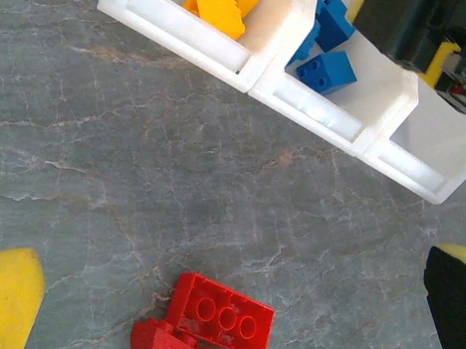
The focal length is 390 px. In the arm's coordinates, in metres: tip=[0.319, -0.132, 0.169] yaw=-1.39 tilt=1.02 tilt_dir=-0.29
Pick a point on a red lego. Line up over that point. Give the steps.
Red lego: at (207, 310)
Going straight down, the gripper lands at: (65, 280)
Error right in the picture ~ 0.079 m
Error up in the picture ~ -0.016 m
Picture right, in the arm's axes = (cos(yaw), sin(yaw)) = (cos(-1.39), sin(-1.39)) = (0.180, -0.984)
Picture up, in the arm's axes = (-sin(yaw), cos(yaw)) = (0.984, 0.180)
Move = error right * picture right + error up * picture up = 0.079 * (0.180, -0.984) + (-0.016) * (0.984, 0.180) = (-0.002, -0.081) m
Goal = tip + move = (0.319, -0.132) + (-0.002, -0.081) = (0.317, -0.213) m
Distance to move = sqrt((-0.002)**2 + (-0.081)**2) = 0.081 m
Already lined up (within 0.02 m)? 0.081 >= 0.02, so no
